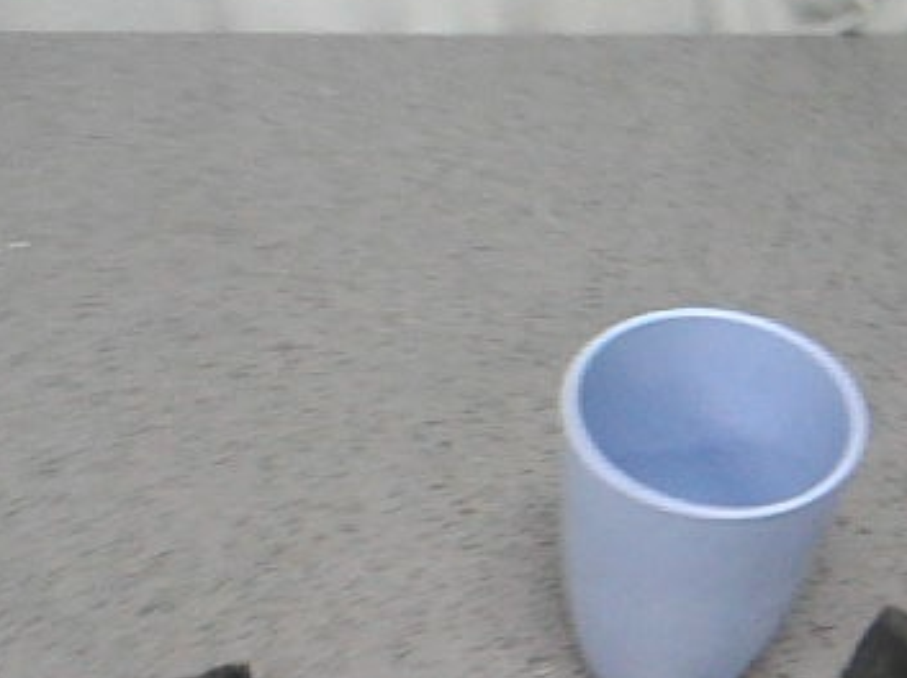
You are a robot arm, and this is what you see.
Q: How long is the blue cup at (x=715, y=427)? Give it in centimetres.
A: 11.7
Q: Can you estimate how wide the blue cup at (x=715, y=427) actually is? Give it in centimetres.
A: 7.0
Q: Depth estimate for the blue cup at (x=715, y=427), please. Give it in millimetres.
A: 376
